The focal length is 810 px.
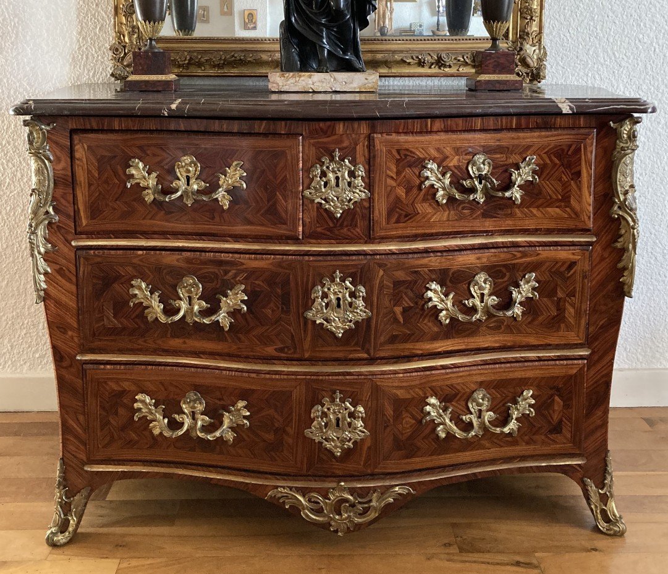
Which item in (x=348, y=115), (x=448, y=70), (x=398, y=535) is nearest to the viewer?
(x=348, y=115)

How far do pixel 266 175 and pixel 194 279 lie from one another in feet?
0.90

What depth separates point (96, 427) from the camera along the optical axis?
187cm

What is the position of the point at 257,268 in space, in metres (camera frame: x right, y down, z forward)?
(-0.16, -0.04, 1.73)

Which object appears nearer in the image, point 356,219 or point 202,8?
point 356,219

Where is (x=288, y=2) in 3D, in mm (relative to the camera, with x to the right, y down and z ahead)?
(-116, -727, 2073)

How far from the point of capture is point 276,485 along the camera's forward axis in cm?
185

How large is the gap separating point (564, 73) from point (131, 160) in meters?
1.41

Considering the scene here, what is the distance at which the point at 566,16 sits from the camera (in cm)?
242

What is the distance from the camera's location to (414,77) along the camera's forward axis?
236 cm

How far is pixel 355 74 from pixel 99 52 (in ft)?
2.91

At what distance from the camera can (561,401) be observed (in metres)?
1.89

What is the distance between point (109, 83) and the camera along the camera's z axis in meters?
2.37

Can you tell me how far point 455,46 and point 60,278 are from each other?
50.7 inches

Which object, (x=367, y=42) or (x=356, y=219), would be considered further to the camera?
(x=367, y=42)

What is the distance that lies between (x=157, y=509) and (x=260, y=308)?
0.71 metres

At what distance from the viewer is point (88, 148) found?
1.71 metres

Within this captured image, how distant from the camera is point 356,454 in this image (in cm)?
182

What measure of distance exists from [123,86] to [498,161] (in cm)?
103

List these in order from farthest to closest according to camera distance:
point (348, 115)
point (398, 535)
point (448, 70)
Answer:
1. point (448, 70)
2. point (398, 535)
3. point (348, 115)

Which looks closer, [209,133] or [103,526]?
[209,133]

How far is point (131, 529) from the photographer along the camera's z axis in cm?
202

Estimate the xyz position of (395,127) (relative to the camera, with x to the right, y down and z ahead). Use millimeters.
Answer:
(127, -328, 1668)
